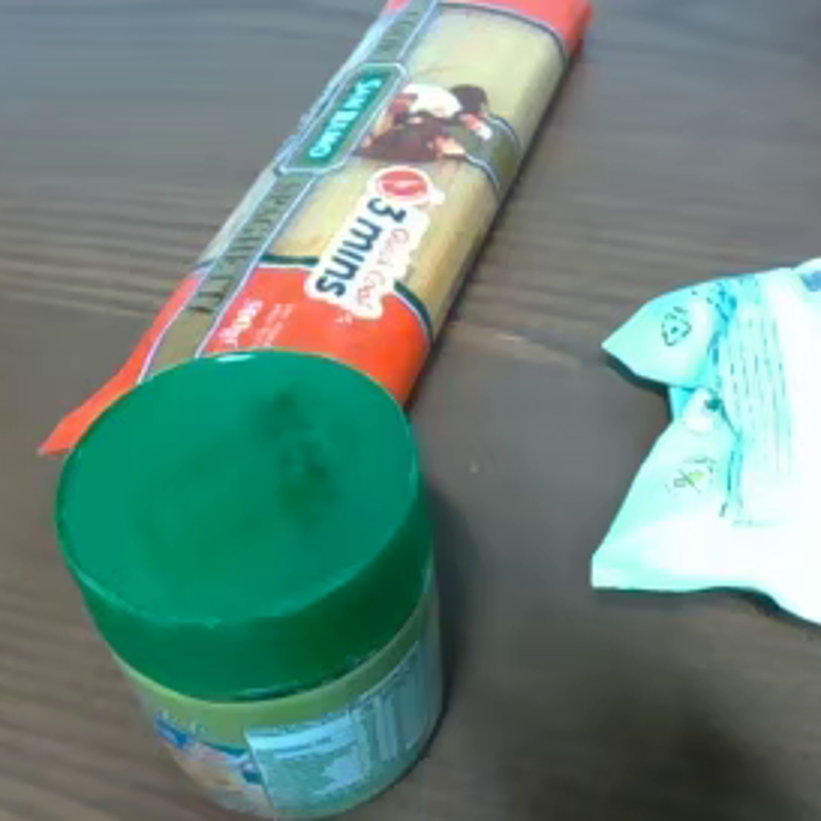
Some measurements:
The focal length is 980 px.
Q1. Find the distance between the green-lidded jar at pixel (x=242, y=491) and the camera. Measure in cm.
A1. About 17.1 centimetres from the camera.

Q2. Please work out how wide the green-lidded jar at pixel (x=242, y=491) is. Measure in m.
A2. Looks like 0.059 metres.

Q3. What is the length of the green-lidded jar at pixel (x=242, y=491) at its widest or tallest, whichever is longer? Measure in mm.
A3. Probably 95 millimetres.

